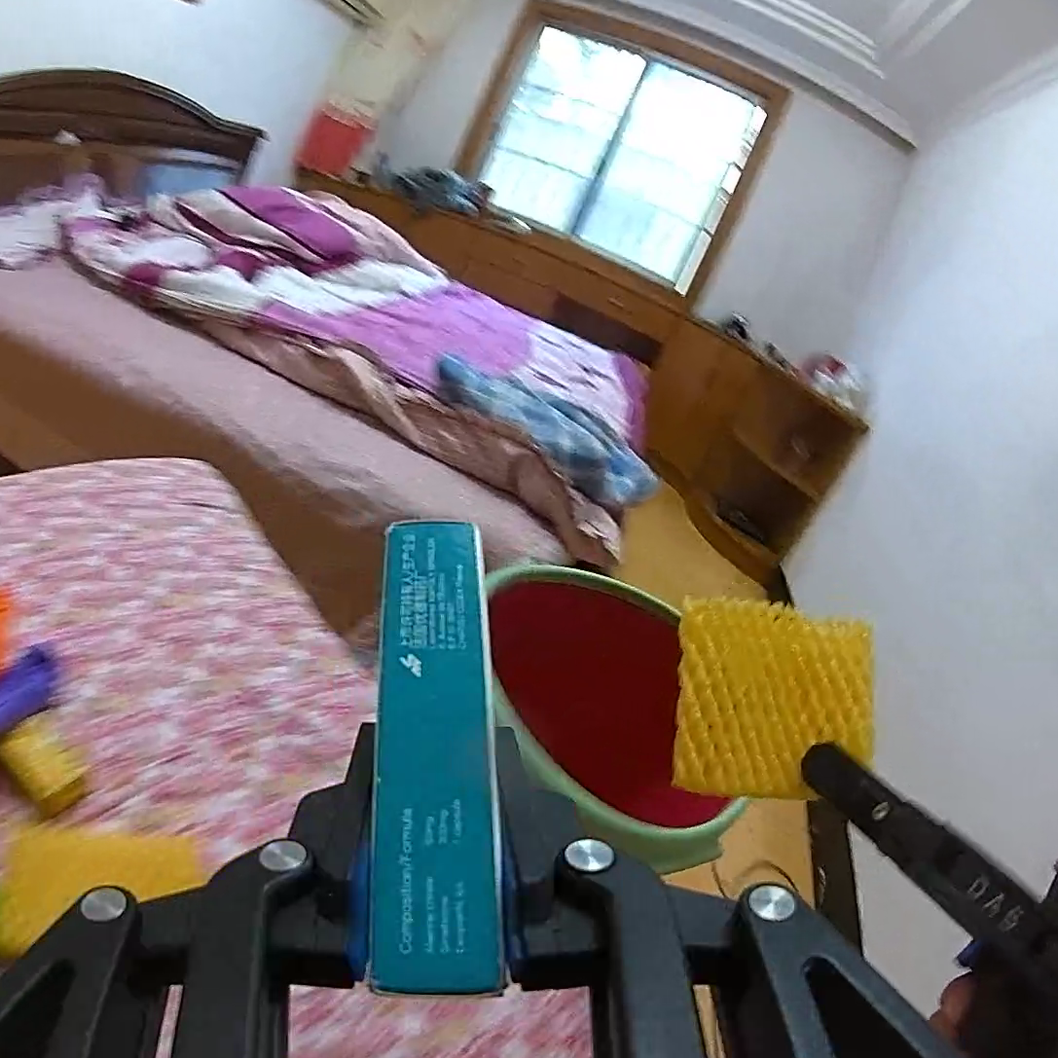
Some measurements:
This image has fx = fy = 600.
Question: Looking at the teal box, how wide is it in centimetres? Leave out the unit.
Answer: 1.8

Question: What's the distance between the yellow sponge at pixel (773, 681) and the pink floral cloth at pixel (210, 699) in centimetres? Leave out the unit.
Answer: 25.9

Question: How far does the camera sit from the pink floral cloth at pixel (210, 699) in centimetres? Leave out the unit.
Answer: 28.7

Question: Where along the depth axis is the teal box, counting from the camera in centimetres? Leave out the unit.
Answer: 7.1

